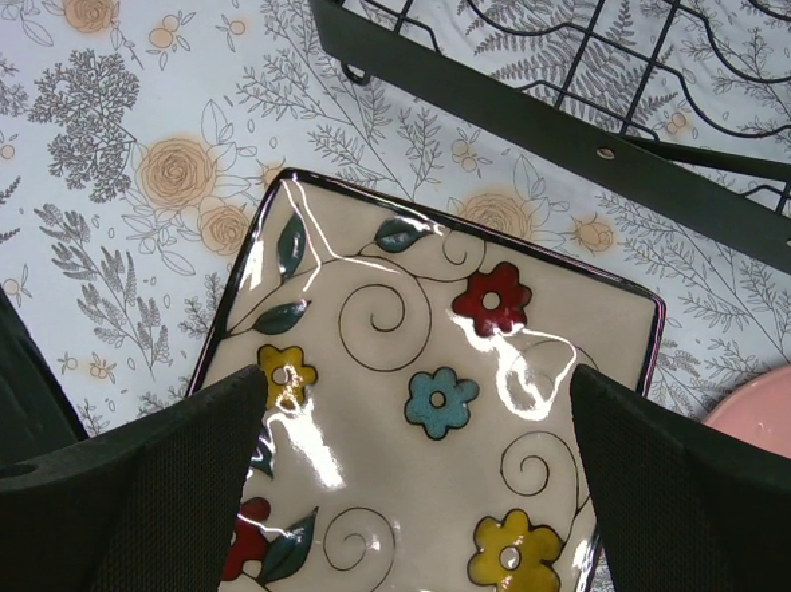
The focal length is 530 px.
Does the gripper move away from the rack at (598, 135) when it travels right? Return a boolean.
False
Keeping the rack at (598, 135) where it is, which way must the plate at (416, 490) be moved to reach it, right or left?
Right.
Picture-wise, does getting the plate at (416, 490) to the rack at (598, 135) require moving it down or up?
Up.
